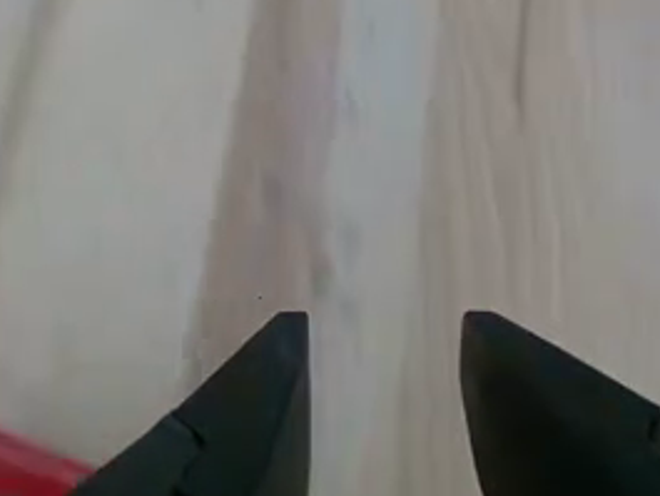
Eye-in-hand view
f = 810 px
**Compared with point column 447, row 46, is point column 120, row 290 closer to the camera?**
yep

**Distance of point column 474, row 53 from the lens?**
In this image, the depth of point column 474, row 53 is roughly 8.1 in.

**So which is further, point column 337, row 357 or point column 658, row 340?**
Out of point column 337, row 357 and point column 658, row 340, the one further from the camera is point column 658, row 340.

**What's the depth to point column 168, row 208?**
Point column 168, row 208 sits 6.7 in from the camera.

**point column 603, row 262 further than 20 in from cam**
nope

